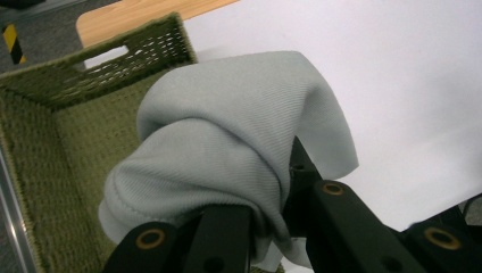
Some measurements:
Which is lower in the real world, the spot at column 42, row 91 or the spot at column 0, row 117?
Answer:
the spot at column 42, row 91
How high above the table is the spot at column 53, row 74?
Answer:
approximately 0.085 m
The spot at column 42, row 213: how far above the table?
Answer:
approximately 0.100 m
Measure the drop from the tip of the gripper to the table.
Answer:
approximately 0.312 m
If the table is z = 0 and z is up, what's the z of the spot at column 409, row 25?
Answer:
approximately 0.000 m
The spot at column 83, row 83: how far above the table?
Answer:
approximately 0.044 m
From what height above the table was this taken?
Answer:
approximately 0.425 m
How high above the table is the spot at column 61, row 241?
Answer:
approximately 0.083 m
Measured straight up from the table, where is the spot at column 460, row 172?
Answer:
approximately 0.000 m
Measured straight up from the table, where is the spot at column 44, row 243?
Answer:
approximately 0.110 m
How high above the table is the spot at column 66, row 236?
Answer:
approximately 0.069 m
